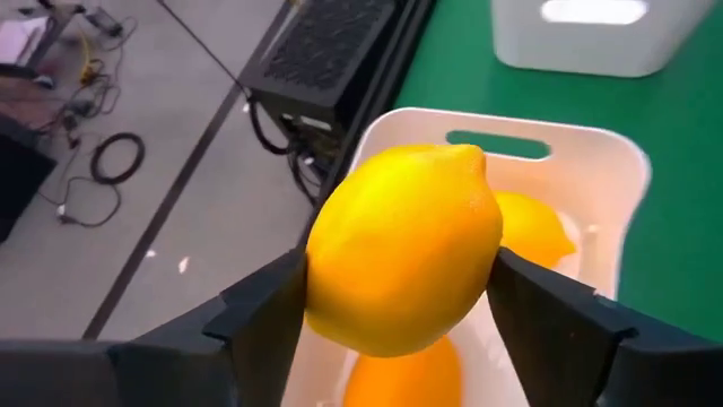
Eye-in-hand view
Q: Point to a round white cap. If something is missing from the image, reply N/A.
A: N/A
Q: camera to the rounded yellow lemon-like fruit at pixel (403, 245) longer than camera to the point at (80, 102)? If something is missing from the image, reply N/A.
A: no
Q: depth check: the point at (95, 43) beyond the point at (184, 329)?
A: yes
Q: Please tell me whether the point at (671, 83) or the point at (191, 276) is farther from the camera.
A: the point at (191, 276)
